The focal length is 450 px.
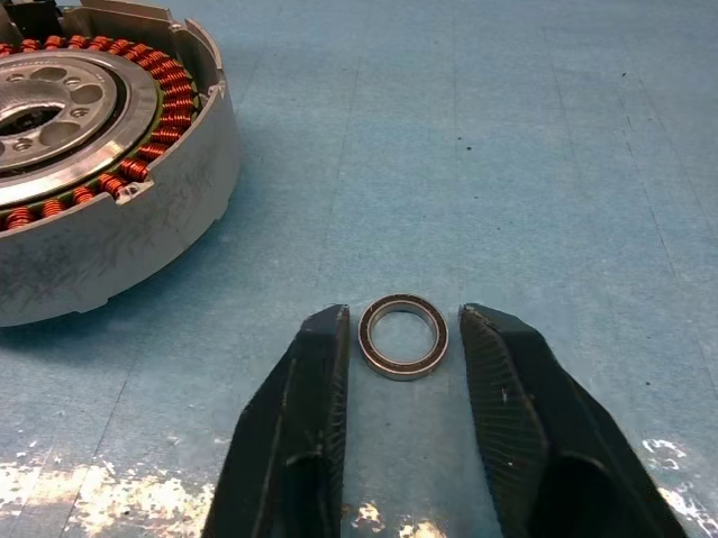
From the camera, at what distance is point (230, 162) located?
116 mm

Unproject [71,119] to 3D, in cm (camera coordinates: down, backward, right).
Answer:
(-3.7, -10.6, -7.0)

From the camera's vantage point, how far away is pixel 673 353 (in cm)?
10.6

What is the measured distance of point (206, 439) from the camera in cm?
9.5

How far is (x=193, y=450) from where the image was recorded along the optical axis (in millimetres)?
93

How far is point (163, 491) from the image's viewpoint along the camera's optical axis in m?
0.088

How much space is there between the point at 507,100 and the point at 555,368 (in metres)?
0.119

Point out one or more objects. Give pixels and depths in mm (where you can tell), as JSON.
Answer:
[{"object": "housing", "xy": [100, 167], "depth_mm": 99}, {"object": "small metal ring", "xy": [402, 336]}]

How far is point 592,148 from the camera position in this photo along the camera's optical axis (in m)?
0.145

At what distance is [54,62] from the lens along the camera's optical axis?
11.8 centimetres

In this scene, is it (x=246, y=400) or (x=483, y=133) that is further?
(x=483, y=133)

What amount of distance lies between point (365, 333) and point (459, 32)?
149mm

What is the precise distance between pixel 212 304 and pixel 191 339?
0.034 ft

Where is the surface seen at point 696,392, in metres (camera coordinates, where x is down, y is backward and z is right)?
(0.028, -0.100, 0.076)

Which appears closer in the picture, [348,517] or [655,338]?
[348,517]

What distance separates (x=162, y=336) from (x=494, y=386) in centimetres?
7.8

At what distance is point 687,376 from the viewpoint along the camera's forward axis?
102 millimetres

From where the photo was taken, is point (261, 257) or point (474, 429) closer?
point (474, 429)
